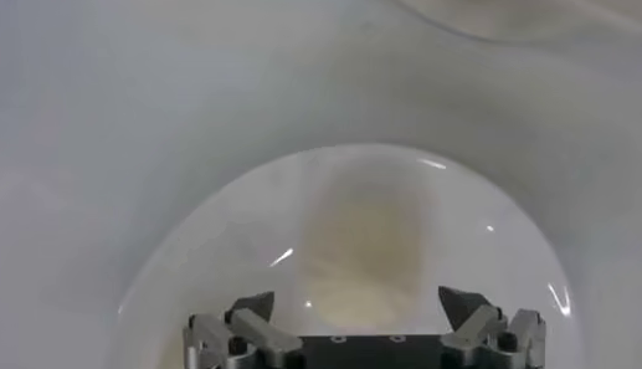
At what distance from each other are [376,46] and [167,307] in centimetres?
21.7

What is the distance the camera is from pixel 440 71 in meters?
0.293

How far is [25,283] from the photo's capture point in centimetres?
25.1

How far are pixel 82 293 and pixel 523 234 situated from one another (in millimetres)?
288

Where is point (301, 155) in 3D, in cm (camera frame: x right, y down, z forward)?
(-1.2, -1.7, 24.8)

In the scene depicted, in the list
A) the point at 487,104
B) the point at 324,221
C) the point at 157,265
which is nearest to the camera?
the point at 157,265

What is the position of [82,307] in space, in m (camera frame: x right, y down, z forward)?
(-0.146, 0.075, 0.255)

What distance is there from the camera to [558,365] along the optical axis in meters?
0.288

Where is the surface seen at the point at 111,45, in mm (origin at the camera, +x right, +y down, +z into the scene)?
(-129, -85, 261)

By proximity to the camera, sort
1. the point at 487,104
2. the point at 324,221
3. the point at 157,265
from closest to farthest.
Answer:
1. the point at 157,265
2. the point at 324,221
3. the point at 487,104

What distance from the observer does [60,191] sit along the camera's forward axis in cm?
25.5

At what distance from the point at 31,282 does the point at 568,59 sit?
39.9 centimetres

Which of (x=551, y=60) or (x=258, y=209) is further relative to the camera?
(x=551, y=60)

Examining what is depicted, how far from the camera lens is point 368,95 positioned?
285 millimetres

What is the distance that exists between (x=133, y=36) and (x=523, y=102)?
0.272m

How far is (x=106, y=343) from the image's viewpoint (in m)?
0.257

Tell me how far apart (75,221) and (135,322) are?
0.237 ft

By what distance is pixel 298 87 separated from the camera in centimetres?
27.8

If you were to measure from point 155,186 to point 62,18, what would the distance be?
114 millimetres

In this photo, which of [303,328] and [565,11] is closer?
[303,328]

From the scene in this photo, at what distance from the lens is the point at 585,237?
0.309m

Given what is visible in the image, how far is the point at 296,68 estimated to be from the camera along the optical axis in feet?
0.912

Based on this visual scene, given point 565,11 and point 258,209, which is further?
point 565,11
